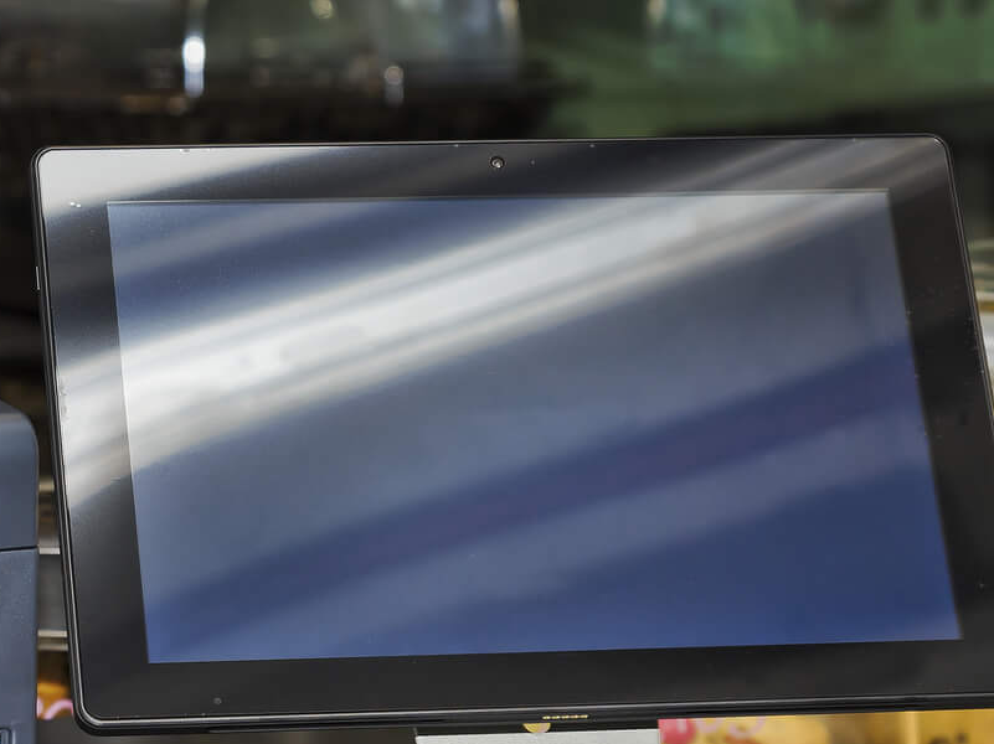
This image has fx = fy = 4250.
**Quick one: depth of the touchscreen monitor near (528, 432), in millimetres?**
1287

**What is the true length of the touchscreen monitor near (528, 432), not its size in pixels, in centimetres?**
28.1

